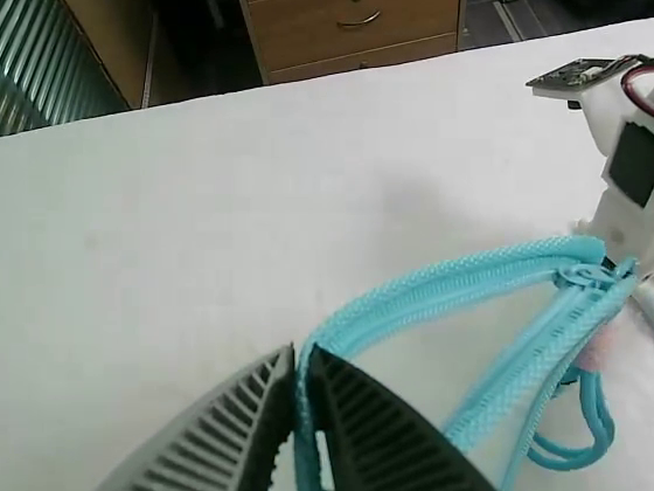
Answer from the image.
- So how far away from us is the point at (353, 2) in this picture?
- 122.6 centimeters
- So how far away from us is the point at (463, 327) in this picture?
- 33.0 centimeters
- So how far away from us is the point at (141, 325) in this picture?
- 35.6 centimeters
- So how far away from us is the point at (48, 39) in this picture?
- 96.0 centimeters
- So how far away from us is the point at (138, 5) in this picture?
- 135.0 centimeters
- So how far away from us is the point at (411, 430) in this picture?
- 9.2 centimeters
